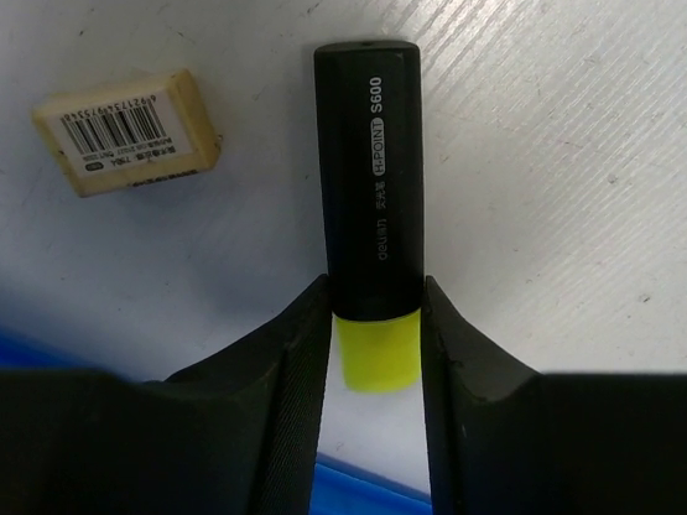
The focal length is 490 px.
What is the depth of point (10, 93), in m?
0.110
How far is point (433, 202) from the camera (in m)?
0.139
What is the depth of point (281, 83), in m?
0.117
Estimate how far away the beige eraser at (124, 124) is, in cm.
10.8
